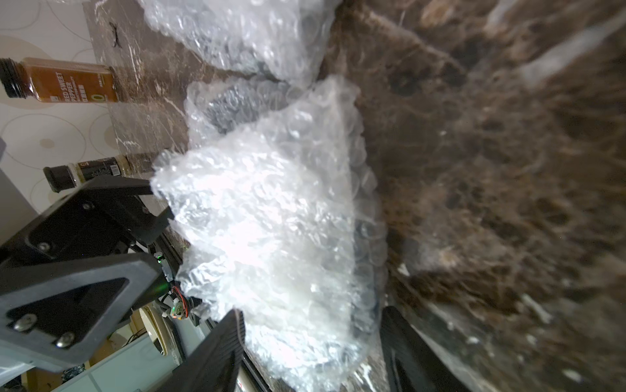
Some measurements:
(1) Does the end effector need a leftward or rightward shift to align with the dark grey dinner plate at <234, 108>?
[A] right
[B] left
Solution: [B]
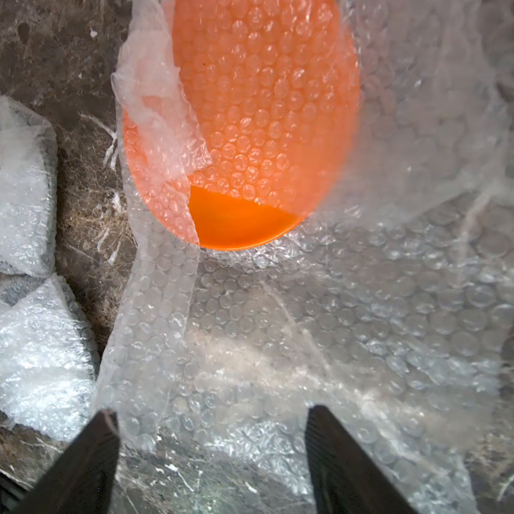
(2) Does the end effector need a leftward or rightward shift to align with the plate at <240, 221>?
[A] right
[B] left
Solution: [A]
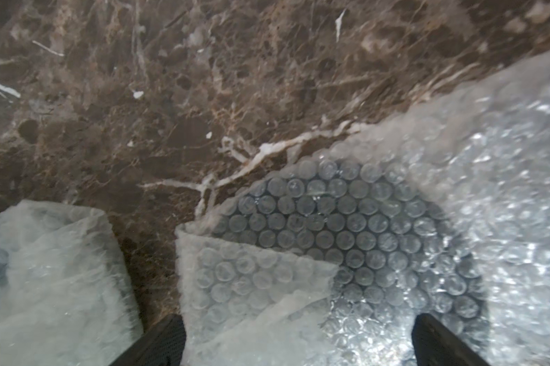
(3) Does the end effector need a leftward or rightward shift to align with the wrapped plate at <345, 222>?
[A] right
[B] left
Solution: [A]
